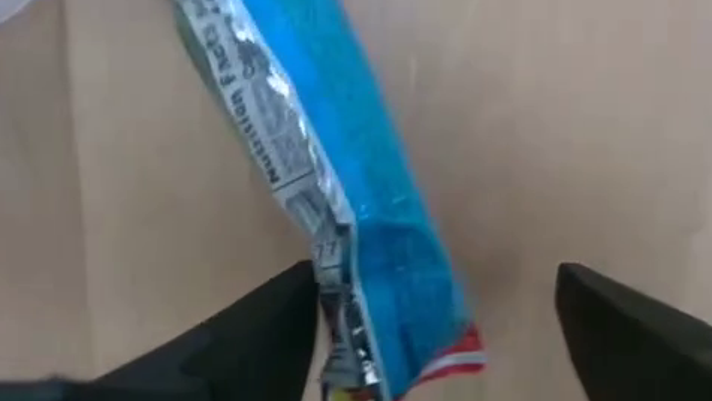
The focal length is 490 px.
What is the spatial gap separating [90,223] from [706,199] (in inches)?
5.81

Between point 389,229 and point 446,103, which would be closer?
point 389,229

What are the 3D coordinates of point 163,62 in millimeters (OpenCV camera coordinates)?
(-42, -30, 111)

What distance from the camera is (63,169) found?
11.5 cm

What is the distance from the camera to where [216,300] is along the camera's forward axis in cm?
12.0

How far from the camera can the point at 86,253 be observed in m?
0.118

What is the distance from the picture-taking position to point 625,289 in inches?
3.50

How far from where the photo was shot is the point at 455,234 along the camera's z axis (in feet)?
0.382

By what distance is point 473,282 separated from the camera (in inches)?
4.67

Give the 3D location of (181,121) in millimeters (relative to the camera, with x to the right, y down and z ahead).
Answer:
(-39, -17, 113)

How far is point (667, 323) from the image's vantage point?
7.3cm

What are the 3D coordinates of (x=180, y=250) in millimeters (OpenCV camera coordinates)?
(-41, 12, 118)

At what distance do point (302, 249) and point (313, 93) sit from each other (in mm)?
48

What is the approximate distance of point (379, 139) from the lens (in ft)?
0.277

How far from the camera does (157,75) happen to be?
11.1cm

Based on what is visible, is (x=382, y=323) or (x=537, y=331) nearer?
(x=382, y=323)

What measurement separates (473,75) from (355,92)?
0.040 m

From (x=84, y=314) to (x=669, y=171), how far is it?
145 mm

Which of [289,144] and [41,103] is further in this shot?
[41,103]

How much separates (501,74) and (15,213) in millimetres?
116

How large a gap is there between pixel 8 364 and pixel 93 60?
0.077 meters
